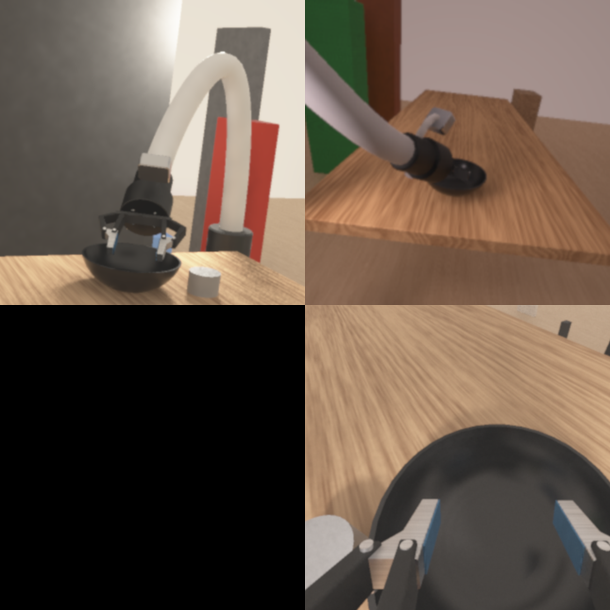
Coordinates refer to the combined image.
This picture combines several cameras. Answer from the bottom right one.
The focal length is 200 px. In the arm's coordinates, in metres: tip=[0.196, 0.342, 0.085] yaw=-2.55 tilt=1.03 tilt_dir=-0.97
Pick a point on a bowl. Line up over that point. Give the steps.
Bowl: at (500, 545)
Spot straight below the gripper: (493, 536)
Offset right in the picture ≈ 0.005 m
Offset up in the picture ≈ -0.006 m
Picture right, in the arm's axes = (cos(yaw), sin(yaw)) = (cos(-2.55), sin(-2.55)) = (-0.830, -0.558)
Picture up, in the arm's axes = (-sin(yaw), cos(yaw)) = (0.558, -0.830)
Move = offset right * picture right + offset up * picture up = 0.005 * (-0.830, -0.558) + (-0.006) * (0.558, -0.830) = (-0.007, 0.002) m
Target = tip + move = (0.196, 0.342) + (-0.007, 0.002) = (0.189, 0.344) m
Distance to move = sqrt((-0.007)^2 + 0.002^2) = 0.007 m
Lined up to begin with (within 0.02 m)? 0.007 < 0.02, so yes
